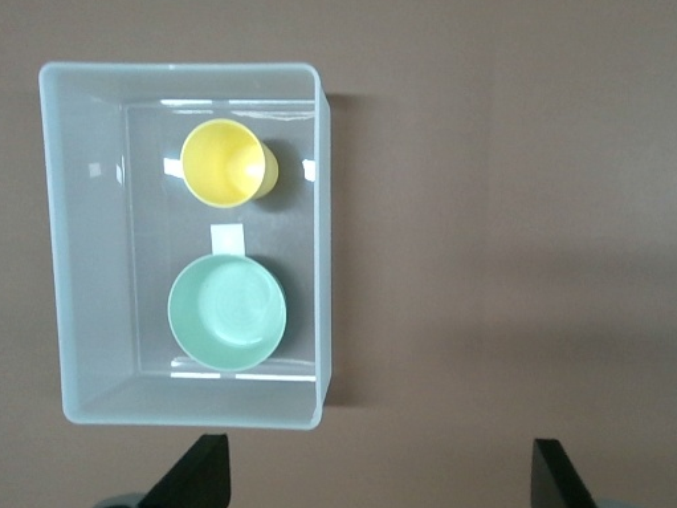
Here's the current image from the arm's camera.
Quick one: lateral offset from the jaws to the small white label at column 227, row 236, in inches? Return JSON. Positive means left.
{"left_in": 7.6}
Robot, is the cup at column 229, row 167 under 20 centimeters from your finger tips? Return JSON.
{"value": false}
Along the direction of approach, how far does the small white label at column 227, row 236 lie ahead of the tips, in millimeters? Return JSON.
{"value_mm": 394}
